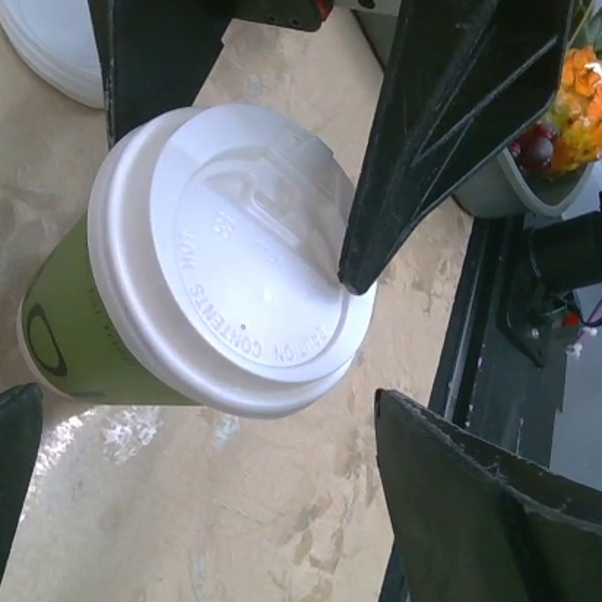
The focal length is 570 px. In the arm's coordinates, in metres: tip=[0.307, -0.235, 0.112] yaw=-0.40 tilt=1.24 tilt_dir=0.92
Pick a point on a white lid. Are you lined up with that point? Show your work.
White lid: at (219, 203)
Spot straight below the gripper: (205, 404)
Offset right in the picture ≈ -0.009 m (measured parallel to the ground, though from here the point appears right of the landing spot)
Offset up in the picture ≈ 0.047 m
Picture right, in the arm's axes = (cos(yaw), sin(yaw)) = (cos(-0.40), sin(-0.40)) = (0.921, -0.389)
Picture up, in the arm's axes = (-sin(yaw), cos(yaw)) = (0.389, 0.921)
Move = offset right × picture right + offset up × picture up = -0.009 × (0.921, -0.389) + 0.047 × (0.389, 0.921) = (0.010, 0.047) m
Target = tip + move = (0.307, -0.235) + (0.010, 0.047) = (0.317, -0.188) m
Length of the move = √(0.010² + 0.047²) = 0.048 m
Lined up (within 0.02 m)? 0.048 ≥ 0.02, so no
